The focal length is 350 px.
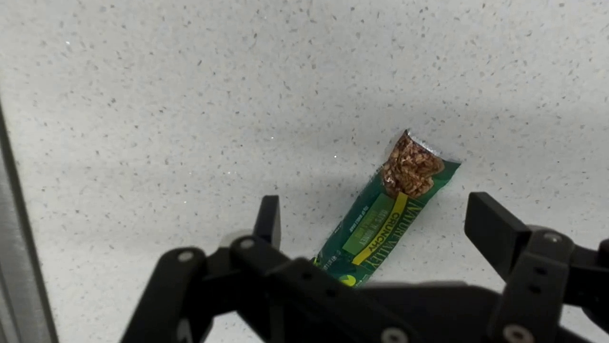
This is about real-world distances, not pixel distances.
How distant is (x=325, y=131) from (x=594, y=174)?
0.680 ft

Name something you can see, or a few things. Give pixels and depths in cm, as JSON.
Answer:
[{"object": "packet", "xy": [380, 223], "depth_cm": 24.8}]

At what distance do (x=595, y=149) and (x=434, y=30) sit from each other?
0.507ft

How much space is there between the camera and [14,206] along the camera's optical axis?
0.26 metres

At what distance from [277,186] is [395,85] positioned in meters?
0.11

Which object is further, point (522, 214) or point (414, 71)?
point (522, 214)

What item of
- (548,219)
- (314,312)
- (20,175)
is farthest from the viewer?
(548,219)

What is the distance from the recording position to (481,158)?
25.6 cm

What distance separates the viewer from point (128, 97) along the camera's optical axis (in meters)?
0.23

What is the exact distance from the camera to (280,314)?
0.10m

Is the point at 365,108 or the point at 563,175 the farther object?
the point at 563,175

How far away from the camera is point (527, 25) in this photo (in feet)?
0.72

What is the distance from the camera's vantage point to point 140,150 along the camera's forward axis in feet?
0.81

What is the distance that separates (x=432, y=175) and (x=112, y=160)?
22.8cm

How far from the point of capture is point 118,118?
237 mm

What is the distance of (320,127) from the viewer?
0.798ft

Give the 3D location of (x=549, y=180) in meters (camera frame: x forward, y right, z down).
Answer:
(0.264, 0.184, 0.010)

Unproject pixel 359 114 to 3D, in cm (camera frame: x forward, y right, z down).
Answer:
(24.0, 3.6, -3.7)
